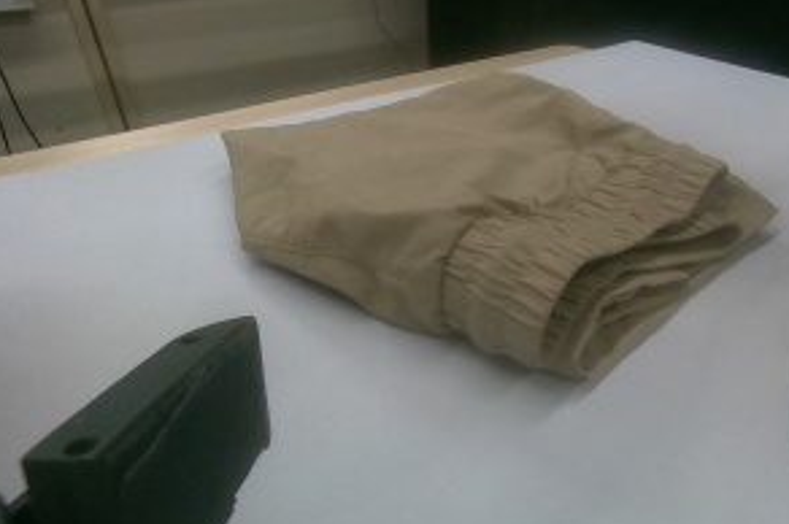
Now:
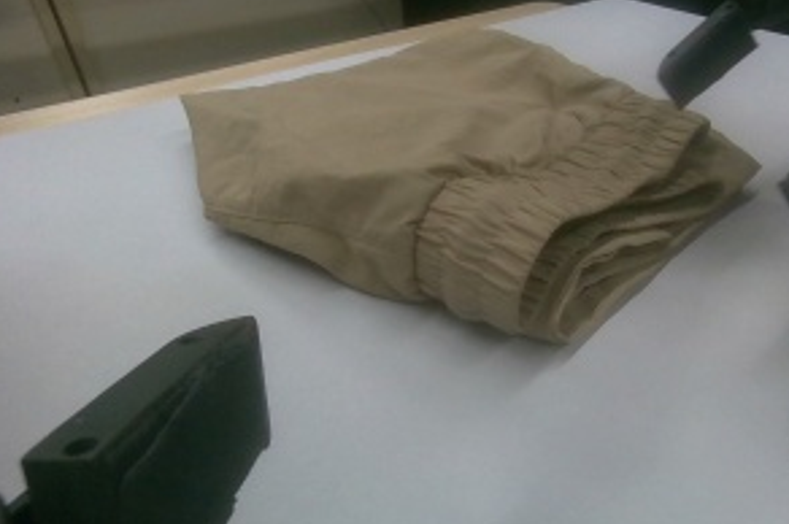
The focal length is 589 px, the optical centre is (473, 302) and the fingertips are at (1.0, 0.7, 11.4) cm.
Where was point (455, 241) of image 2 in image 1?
[481, 278]
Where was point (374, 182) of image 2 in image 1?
[404, 219]
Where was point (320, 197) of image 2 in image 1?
[352, 232]
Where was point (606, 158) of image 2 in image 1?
[627, 199]
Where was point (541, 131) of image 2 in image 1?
[564, 172]
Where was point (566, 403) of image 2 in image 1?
[585, 437]
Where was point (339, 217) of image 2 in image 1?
[370, 251]
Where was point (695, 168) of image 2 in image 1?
[713, 211]
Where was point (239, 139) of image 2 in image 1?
[276, 174]
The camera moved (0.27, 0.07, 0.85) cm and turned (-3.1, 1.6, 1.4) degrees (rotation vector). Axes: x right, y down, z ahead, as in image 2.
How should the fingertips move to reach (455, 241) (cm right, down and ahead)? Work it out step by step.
Match in image 1: (481, 278)
Lens distortion: small
Without the rotation = (481, 278) rotated by (3.1, -1.6, -1.4) degrees = (464, 246)
Parallax in x = 464 - 455 = 9 px, too small to triangulate
Depth: about 20.4 cm
Right of the camera = (x - centre x) * depth / focal length = (455 - 473) * 20.4 / 589 = -0.6 cm
Down from the camera = (y - centre y) * depth / focal length = (241 - 302) * 20.4 / 589 = -2.1 cm
From the fingertips = (right, down, depth) - fingertips = (-0.6, -2.1, 20.4) - (1.0, 0.7, 11.4) = (-1.6, -2.8, 9.0) cm
Would the fingertips close on that exact spot? no
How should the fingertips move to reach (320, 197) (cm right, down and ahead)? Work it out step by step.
Match in image 1: (352, 232)
Lens distortion: small
Without the rotation = (352, 232) rotated by (3.1, -1.6, -1.4) degrees = (332, 202)
Parallax in x = 332 - 320 = 12 px
Pixels from centre = 332 - 473 = -141 px
Depth = (focal length * move right - pixels from centre * move ahead) / parallax = (589 * 0.27 - (-141) * 0.85) / 12 = (159.03 - (-119.85)) / 12 = 278.88 / 12 = 23.2 cm
Right of the camera = (x - centre x) * depth / focal length = (320 - 473) * 23.2 / 589 = -6.0 cm
Down from the camera = (y - centre y) * depth / focal length = (197 - 302) * 23.2 / 589 = -4.1 cm
From the fingertips = (right, down, depth) - fingertips = (-6.0, -4.1, 23.2) - (1.0, 0.7, 11.4) = (-7.0, -4.8, 11.8) cm
Would the fingertips close on that exact spot? no
